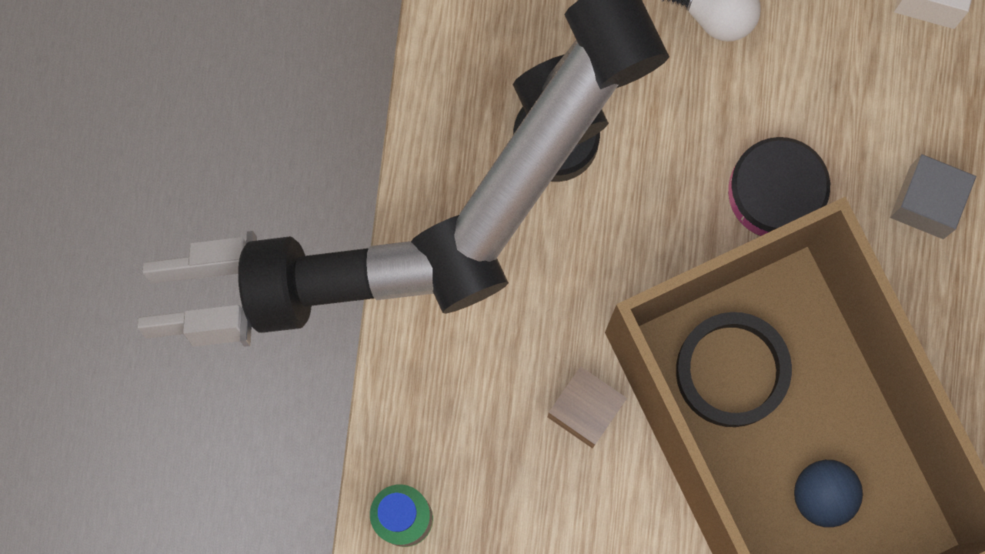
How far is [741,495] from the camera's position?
1.68 m

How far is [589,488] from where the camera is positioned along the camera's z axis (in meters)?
1.68

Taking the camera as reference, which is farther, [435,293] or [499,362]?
[499,362]

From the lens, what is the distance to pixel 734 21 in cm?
169.5

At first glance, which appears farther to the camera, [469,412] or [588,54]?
[469,412]

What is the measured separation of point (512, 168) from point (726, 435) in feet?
1.12

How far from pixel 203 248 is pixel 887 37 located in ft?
2.07

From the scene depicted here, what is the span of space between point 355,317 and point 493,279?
915 mm

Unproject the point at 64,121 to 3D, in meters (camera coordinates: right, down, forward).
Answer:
(-0.538, -0.195, 2.474)

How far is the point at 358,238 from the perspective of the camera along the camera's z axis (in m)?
2.45

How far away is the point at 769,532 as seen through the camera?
167.3cm

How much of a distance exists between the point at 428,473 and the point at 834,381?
0.36 metres

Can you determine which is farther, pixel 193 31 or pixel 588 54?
pixel 193 31

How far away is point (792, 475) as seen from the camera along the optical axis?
1.68m

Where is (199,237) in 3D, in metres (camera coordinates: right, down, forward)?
(-0.364, -0.049, 2.450)

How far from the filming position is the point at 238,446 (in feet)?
7.90

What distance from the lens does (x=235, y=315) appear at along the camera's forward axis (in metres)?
1.57

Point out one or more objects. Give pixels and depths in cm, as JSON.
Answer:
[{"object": "block", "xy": [586, 407], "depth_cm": 164.5}, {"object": "can", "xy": [777, 184], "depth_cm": 168.7}]
